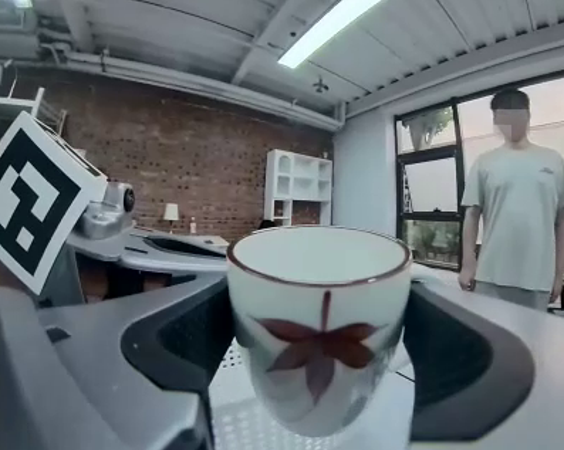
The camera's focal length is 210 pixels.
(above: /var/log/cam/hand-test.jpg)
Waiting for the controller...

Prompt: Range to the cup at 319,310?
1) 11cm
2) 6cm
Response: 2

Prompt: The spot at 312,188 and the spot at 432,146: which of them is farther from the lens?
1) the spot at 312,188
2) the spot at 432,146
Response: 1

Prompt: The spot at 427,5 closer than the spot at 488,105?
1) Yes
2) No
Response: 1

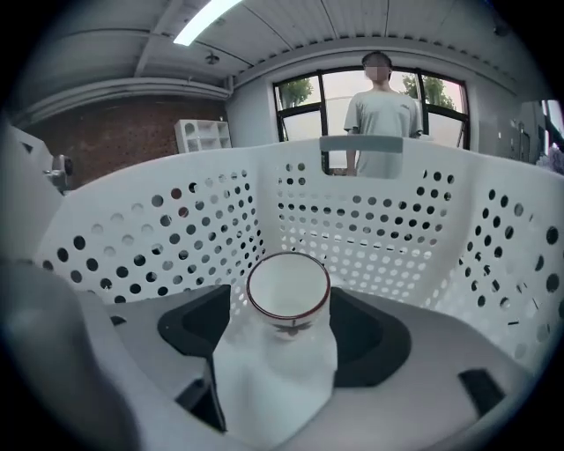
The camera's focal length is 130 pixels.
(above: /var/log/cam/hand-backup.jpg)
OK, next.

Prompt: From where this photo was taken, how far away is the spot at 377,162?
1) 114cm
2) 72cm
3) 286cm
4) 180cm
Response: 2

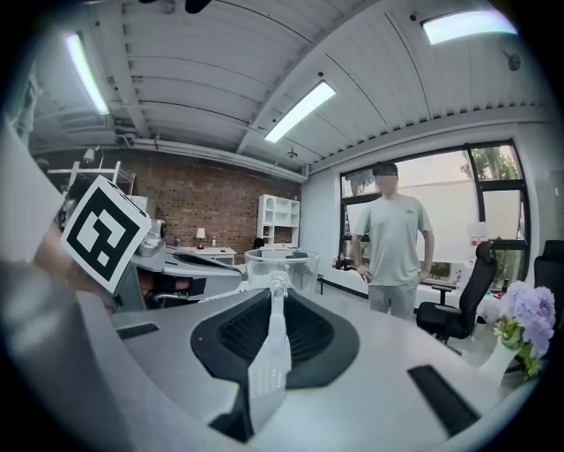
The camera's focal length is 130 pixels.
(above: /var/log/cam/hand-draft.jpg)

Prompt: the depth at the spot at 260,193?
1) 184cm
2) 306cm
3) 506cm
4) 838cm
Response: 2

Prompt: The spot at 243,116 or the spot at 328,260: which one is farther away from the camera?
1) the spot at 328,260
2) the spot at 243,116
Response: 1

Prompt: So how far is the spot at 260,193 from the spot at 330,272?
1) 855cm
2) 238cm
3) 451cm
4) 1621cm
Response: 2

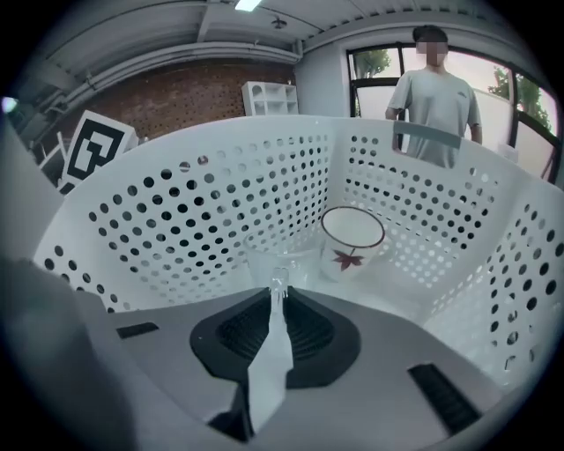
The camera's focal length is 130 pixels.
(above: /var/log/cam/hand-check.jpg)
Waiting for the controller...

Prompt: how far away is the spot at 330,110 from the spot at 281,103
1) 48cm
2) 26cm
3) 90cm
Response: 3

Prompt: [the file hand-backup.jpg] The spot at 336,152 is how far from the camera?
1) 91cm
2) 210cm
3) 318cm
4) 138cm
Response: 2

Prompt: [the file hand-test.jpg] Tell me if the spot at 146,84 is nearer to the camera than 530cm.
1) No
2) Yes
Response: 2

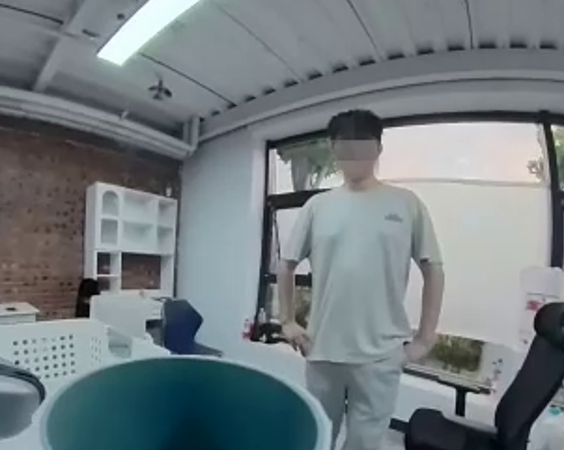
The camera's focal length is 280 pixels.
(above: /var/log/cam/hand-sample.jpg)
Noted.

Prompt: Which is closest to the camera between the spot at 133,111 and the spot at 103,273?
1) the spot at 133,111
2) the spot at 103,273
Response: 2

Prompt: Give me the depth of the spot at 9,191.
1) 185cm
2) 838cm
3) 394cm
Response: 1

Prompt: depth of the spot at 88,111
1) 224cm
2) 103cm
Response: 1

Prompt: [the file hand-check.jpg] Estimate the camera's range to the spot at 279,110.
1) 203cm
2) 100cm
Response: 1

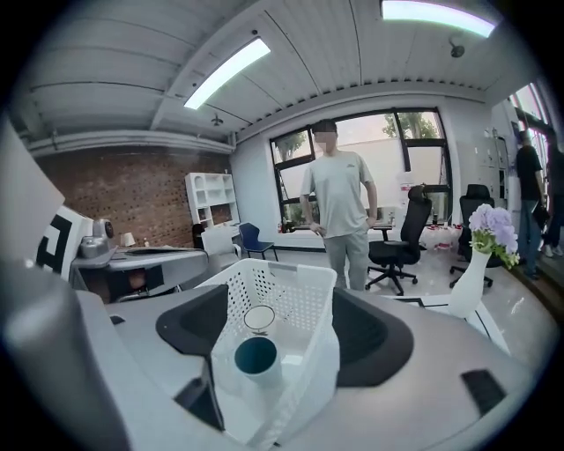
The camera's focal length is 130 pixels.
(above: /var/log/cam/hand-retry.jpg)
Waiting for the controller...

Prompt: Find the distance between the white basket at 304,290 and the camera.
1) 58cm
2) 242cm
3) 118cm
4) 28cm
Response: 4

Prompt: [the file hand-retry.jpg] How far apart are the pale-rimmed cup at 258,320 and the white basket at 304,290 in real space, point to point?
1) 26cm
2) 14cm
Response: 2

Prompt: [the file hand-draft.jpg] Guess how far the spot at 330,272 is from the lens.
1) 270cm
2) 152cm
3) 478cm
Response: 1

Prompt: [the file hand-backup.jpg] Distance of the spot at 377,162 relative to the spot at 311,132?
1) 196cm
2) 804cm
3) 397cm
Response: 1

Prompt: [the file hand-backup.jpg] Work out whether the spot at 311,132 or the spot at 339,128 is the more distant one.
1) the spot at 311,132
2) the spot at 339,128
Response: 1

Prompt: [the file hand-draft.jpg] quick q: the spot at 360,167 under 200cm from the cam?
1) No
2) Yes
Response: 1

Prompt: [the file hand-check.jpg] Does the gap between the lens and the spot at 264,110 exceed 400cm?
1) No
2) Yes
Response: 1

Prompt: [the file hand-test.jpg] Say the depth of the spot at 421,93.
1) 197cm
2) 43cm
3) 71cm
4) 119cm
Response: 1

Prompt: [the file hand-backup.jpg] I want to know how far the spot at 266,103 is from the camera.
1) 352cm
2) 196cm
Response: 2

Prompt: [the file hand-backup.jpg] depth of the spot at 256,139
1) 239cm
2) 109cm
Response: 1

